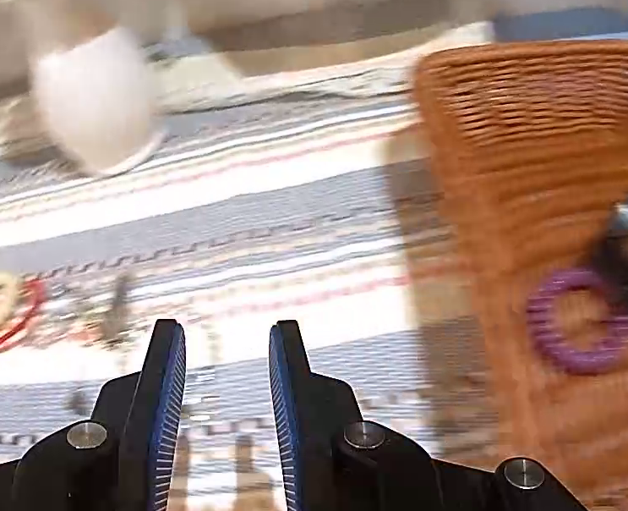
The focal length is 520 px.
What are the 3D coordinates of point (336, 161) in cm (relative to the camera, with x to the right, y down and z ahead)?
(1.6, -6.4, 35.5)

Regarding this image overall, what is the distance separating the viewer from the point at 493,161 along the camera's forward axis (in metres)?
0.314

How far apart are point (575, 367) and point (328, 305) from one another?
13.5cm

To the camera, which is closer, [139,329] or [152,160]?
[139,329]

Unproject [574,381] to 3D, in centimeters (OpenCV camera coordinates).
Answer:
(11.9, 5.9, 21.2)

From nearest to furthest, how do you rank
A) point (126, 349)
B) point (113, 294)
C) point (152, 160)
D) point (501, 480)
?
point (501, 480) < point (126, 349) < point (113, 294) < point (152, 160)

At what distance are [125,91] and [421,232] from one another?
22.3 cm

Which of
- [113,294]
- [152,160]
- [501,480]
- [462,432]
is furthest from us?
[152,160]

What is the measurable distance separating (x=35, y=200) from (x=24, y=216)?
0.056ft

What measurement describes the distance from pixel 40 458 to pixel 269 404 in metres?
0.187

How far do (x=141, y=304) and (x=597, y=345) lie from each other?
0.824ft

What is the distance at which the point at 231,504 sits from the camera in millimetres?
219

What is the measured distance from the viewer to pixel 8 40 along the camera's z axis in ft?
1.350

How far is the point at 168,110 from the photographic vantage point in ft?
1.385

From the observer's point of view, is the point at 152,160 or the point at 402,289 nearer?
the point at 402,289

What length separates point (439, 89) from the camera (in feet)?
0.991

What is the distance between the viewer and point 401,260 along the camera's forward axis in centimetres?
29.4

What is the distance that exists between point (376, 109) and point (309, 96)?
2.35 inches

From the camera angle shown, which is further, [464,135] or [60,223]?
[60,223]

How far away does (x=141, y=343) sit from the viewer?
0.284 metres

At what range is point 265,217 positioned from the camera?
333 millimetres

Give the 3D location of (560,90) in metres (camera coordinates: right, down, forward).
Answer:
(0.170, -0.104, 0.310)

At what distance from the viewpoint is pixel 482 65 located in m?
0.300
